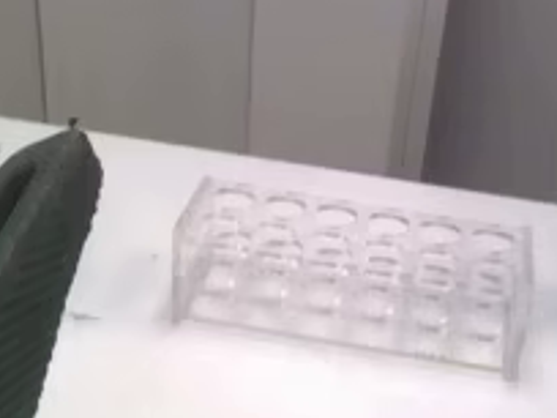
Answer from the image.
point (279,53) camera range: 1.49 meters.
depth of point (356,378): 0.57 meters.
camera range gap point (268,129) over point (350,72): 0.24 meters.
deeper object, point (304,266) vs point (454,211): Point (454,211).
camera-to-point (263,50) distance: 1.53 meters.
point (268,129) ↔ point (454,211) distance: 0.85 meters.
